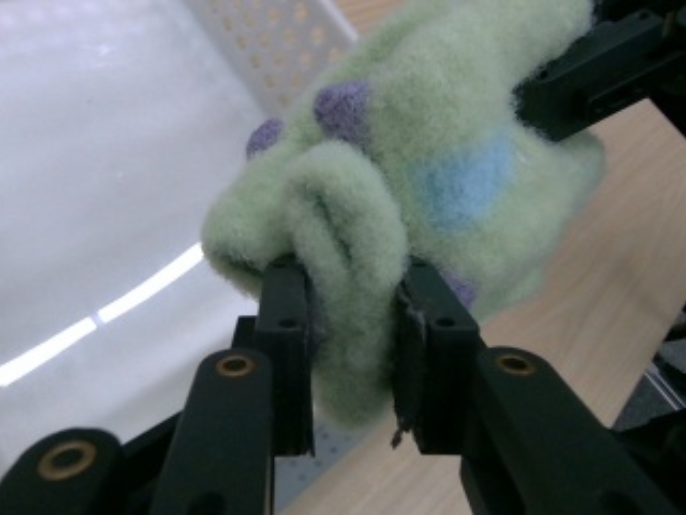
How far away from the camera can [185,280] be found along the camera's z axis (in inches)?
8.59

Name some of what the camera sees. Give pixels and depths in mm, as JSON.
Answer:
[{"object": "plush toy", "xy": [412, 181], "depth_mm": 89}, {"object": "white basket", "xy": [16, 194], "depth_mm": 200}]

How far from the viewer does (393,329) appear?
9.3 cm

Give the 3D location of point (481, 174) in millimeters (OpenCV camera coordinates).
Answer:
(25, -15, 89)

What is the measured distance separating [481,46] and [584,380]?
27.8 cm

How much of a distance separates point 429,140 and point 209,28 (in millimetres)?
249

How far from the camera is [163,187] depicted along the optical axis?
23.4 cm

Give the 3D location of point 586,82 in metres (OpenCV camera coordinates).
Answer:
(0.051, -0.037, 0.101)

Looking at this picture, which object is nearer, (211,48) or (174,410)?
(174,410)

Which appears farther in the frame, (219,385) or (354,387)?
(354,387)

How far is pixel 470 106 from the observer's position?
8.5cm

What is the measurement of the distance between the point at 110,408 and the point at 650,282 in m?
0.390

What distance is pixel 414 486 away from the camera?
0.227m

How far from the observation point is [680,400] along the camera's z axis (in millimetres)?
1382

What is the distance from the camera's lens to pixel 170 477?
0.048 meters

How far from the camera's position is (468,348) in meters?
0.074

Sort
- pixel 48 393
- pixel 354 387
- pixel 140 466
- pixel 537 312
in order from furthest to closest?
pixel 537 312
pixel 48 393
pixel 354 387
pixel 140 466

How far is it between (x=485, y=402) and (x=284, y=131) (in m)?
0.070
